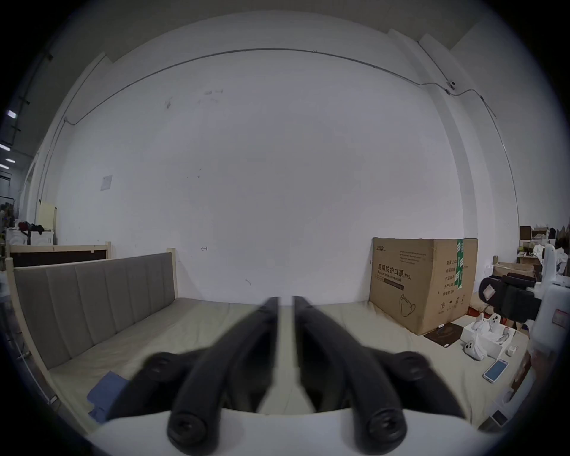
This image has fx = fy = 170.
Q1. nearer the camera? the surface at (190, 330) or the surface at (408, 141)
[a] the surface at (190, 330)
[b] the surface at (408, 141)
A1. a

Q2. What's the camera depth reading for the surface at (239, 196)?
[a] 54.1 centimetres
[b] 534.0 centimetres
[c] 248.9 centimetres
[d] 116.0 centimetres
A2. d

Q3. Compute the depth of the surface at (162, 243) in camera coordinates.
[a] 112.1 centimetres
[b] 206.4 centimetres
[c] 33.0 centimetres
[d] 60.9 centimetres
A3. a

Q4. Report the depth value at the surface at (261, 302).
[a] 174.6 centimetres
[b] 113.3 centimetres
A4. b

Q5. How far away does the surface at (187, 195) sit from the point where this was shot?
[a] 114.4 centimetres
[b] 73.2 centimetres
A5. a

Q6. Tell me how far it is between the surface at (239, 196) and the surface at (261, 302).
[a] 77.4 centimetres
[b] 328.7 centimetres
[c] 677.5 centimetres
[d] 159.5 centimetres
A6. a

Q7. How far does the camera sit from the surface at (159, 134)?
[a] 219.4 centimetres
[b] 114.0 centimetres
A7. b

